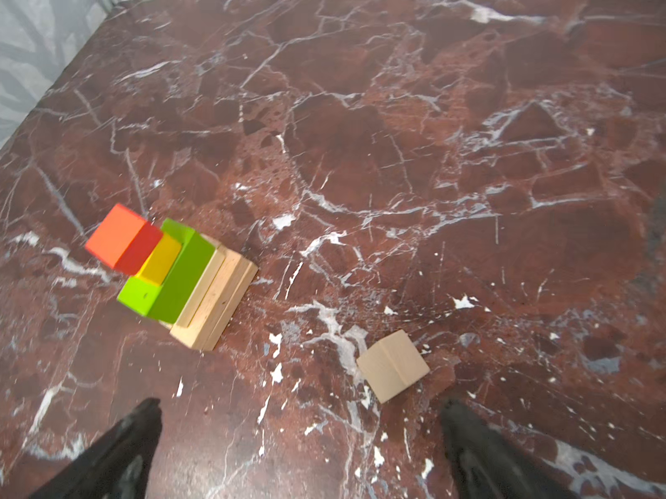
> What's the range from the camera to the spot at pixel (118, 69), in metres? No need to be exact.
I'd estimate 0.43 m.
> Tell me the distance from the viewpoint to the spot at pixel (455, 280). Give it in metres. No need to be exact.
About 0.22 m from the camera.
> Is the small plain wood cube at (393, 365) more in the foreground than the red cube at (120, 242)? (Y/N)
N.
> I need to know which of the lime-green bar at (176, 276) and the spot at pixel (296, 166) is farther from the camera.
Looks like the spot at pixel (296, 166).
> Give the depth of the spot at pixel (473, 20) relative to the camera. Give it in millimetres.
The spot at pixel (473, 20) sits about 320 mm away.
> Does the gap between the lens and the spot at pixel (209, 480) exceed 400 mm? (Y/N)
N.
